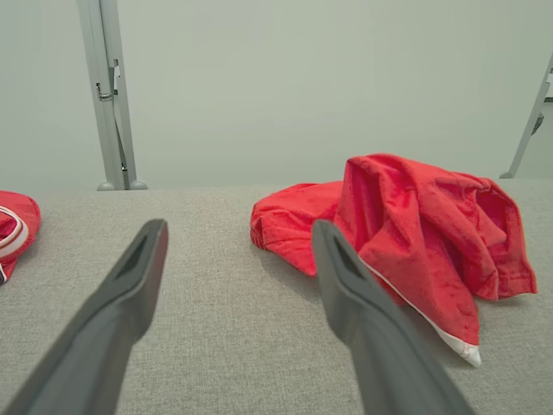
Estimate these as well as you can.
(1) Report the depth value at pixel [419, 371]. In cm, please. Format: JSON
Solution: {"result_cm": 6}
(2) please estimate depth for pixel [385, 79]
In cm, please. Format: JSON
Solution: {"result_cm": 76}
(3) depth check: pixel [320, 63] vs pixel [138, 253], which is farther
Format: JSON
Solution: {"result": "pixel [320, 63]"}
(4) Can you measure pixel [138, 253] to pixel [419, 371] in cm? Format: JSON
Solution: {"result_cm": 6}
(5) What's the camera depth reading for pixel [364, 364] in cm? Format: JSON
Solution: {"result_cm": 7}
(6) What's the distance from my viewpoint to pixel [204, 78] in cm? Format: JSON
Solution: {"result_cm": 68}
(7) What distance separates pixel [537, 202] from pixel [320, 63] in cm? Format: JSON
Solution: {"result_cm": 43}
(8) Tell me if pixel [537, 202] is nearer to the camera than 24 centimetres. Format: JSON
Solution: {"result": false}
